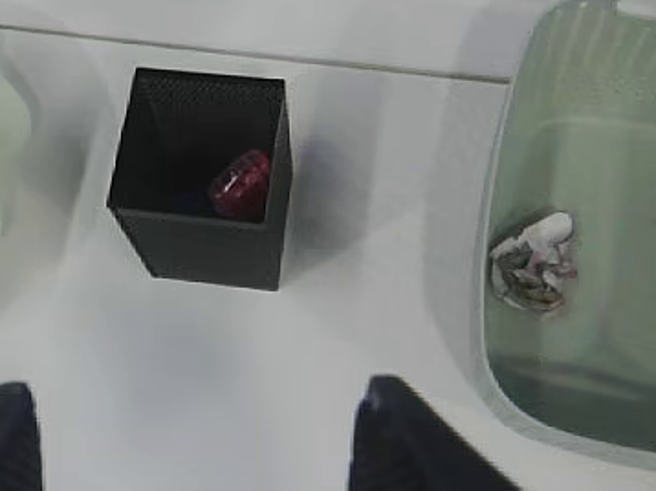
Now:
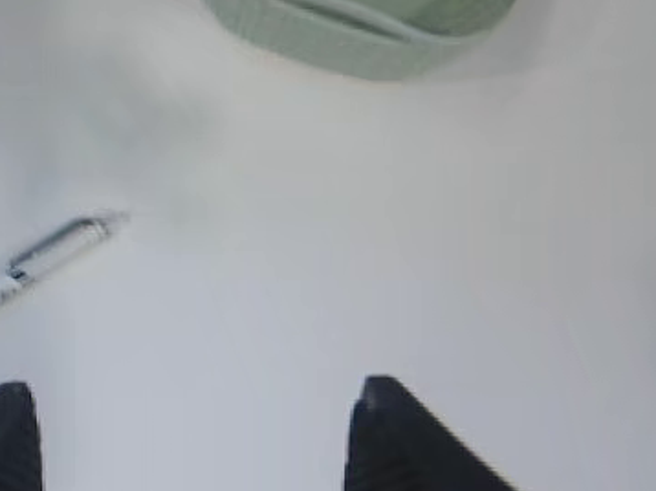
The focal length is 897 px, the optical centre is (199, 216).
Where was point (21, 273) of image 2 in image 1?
out of view
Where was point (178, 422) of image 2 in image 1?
out of view
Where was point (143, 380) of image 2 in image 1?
out of view
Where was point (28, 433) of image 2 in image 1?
on the gripper
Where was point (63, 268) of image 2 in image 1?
out of view
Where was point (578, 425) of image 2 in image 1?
out of view
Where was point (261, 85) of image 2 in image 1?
[555, 479]
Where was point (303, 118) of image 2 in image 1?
out of view
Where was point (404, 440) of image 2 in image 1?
on the gripper
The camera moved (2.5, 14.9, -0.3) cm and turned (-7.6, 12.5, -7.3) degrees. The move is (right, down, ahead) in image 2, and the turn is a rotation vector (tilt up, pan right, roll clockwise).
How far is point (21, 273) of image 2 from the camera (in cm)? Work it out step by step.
In image 1: out of view, so can't triangulate
Depth: about 42.9 cm
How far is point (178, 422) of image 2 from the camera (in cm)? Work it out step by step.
In image 1: out of view, so can't triangulate
Depth: about 42.9 cm
